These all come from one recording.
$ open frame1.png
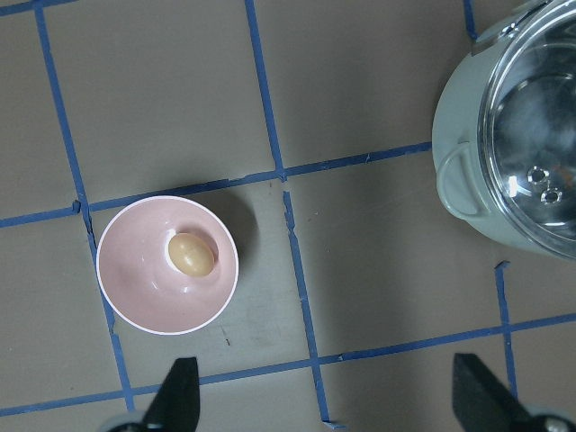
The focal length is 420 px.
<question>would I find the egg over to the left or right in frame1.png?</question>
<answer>Left.</answer>
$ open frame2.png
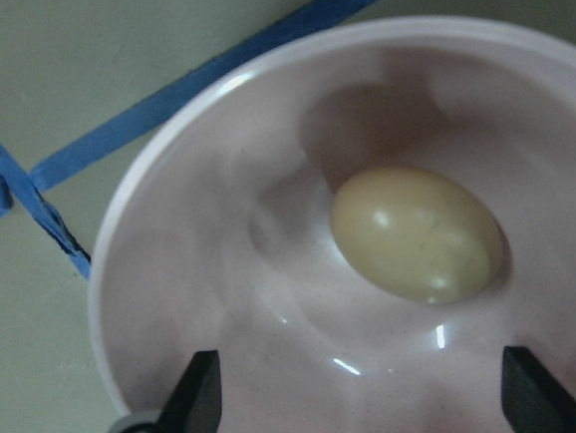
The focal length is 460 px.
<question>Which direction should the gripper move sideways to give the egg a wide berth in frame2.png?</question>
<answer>Left.</answer>
